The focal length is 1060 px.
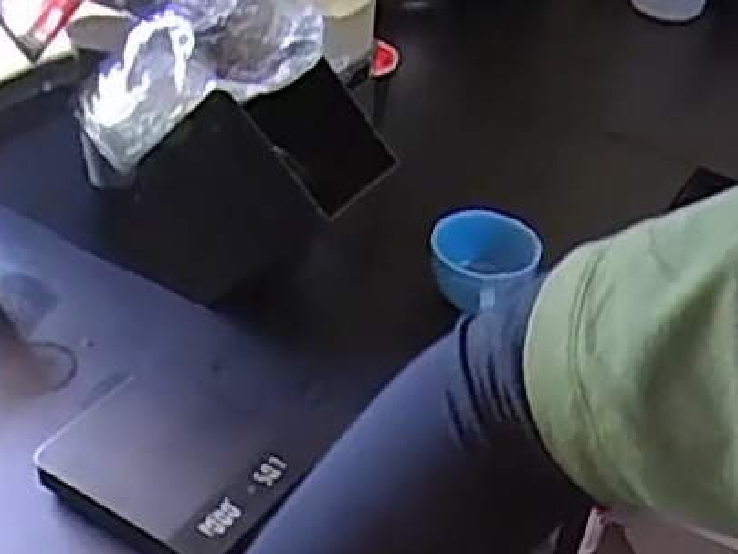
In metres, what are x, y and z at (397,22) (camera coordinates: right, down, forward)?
(0.038, -0.313, 1.364)

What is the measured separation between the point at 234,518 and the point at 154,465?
0.259 ft

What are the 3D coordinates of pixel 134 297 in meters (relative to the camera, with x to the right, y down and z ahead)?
(-0.198, 0.020, 0.925)

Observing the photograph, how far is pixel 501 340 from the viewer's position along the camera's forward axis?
368 millimetres

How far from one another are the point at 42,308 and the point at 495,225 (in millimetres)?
398

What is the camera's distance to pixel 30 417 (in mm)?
835

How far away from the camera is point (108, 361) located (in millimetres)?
858

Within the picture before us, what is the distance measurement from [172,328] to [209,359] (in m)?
0.043

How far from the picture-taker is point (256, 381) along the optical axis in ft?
2.815

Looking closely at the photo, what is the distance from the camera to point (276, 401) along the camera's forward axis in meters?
0.832

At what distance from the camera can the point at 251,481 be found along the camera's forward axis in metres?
0.749

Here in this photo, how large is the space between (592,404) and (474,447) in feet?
0.169

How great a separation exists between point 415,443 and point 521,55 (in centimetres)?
104.5

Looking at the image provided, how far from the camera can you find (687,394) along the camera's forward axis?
30.2 centimetres

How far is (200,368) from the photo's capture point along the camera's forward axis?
0.867m

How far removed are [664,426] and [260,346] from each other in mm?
631

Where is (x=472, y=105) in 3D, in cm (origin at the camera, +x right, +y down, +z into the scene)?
(13.4, -21.6, 137.9)

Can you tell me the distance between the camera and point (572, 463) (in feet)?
1.105
